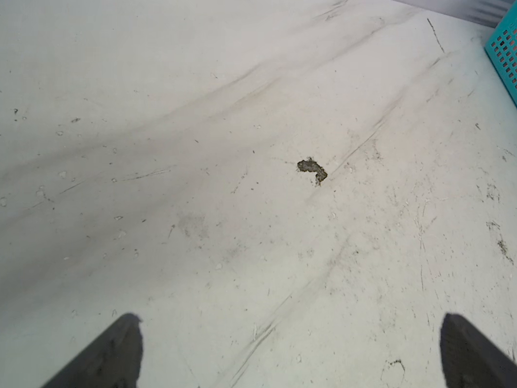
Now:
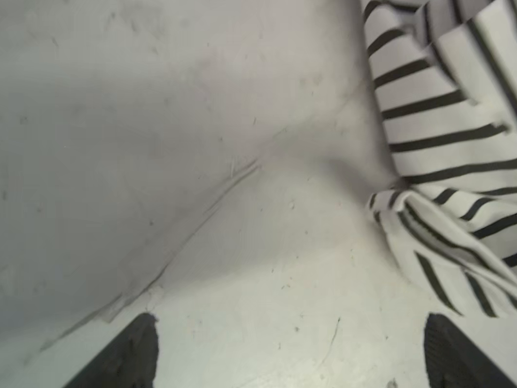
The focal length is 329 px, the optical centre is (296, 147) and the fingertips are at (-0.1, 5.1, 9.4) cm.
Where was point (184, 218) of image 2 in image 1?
[222, 379]
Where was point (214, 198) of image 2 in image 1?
[242, 359]
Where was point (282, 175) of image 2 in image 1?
[290, 334]
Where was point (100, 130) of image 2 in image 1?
[164, 314]
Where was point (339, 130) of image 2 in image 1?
[328, 291]
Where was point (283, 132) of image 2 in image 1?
[288, 298]
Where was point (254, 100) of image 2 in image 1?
[267, 276]
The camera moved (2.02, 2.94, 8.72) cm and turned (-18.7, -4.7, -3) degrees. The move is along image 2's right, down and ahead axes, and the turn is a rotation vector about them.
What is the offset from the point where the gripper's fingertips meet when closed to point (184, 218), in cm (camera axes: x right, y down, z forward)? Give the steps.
In image 1: (222, 379)
Lens distortion: small
Without the rotation = (222, 379) rotated by (18.7, 4.7, 3) degrees = (251, 240)
Shift in x = 251 - 184 = 67 px
Pixels from centre = 251 - 296 = -45 px
Depth = (focal length · move right - pixels from centre · move ahead) / shift = (329 · 2.02 - (-45) · 8.72) / 67 = (664.58 - (-392.4)) / 67 = 1056.98 / 67 = 15.8 cm
Right of the camera ≈ -5.4 cm
Down from the camera ≈ 3.2 cm
From the fingertips = (right, down, depth) - fingertips = (-5.4, 3.2, 15.8) - (-0.1, 5.1, 9.4) = (-5.3, -1.9, 6.4) cm
Would closing now pinch that exact spot? no
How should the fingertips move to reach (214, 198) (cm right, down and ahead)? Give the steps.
In image 1: (242, 359)
Lens distortion: small
Without the rotation = (242, 359) rotated by (18.7, 4.7, 3) degrees = (268, 226)
Shift in x = 268 - 214 = 54 px
Pixels from centre = 268 - 296 = -28 px
Depth = (focal length · move right - pixels from centre · move ahead) / shift = (329 · 2.02 - (-28) · 8.72) / 54 = (664.58 - (-244.16)) / 54 = 908.74 / 54 = 16.8 cm
Right of the camera ≈ -4.2 cm
Down from the camera ≈ 2.4 cm
From the fingertips = (right, down, depth) - fingertips = (-4.2, 2.4, 16.8) - (-0.1, 5.1, 9.4) = (-4.1, -2.7, 7.4) cm
Would closing now pinch that exact spot? no
